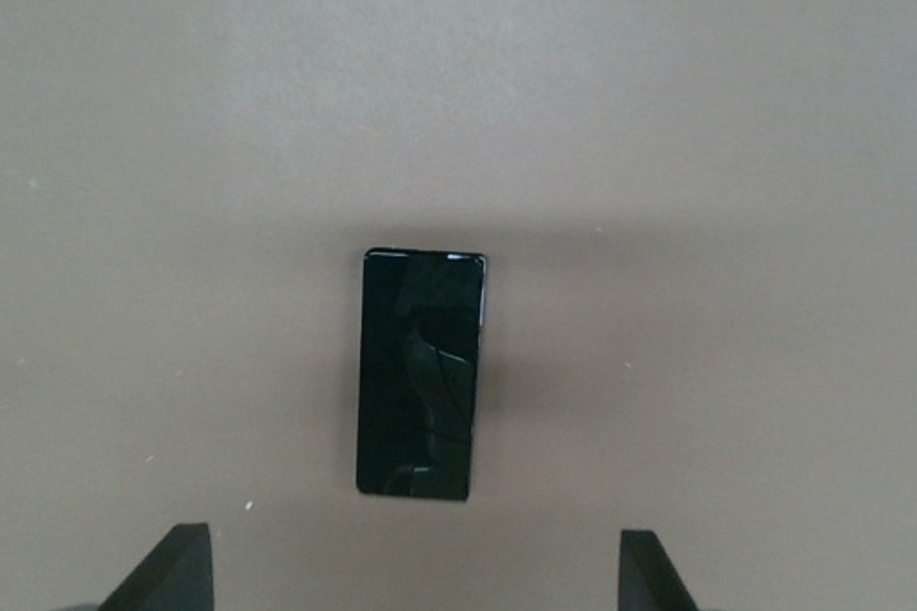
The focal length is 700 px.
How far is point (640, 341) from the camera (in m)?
0.428
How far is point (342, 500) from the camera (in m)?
0.450
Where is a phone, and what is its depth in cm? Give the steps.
Position in the image: (421, 373)
Edges: (408, 496), (425, 251)
Size in the image = √((425 - 408)² + (496 - 251)²) = 246 px
Real size ≈ 15.7 cm
Depth = focal length × real size / size in the image = 700 × 15.7 / 246 = 44.7 cm
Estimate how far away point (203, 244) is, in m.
0.411
